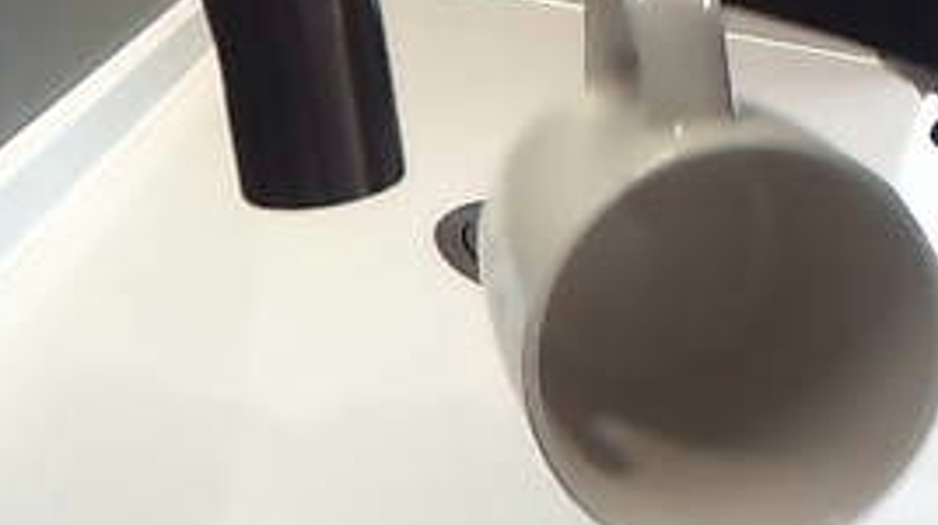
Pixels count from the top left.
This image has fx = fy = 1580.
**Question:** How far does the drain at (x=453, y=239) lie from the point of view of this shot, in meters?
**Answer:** 0.934 m.

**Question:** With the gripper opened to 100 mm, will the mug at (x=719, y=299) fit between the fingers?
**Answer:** Yes.

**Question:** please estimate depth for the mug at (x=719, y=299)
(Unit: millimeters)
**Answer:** 337 mm.

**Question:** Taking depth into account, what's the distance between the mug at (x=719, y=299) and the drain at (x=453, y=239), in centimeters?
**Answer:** 60.3 cm.

